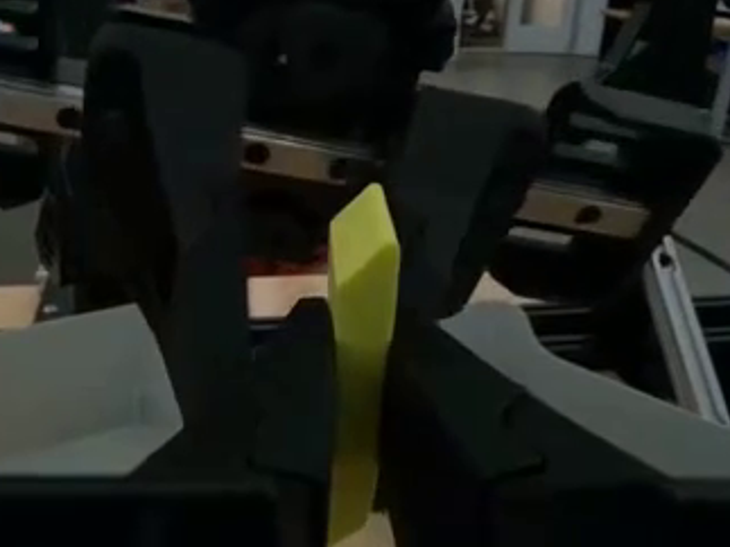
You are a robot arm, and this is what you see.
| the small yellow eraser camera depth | 8.9 cm |
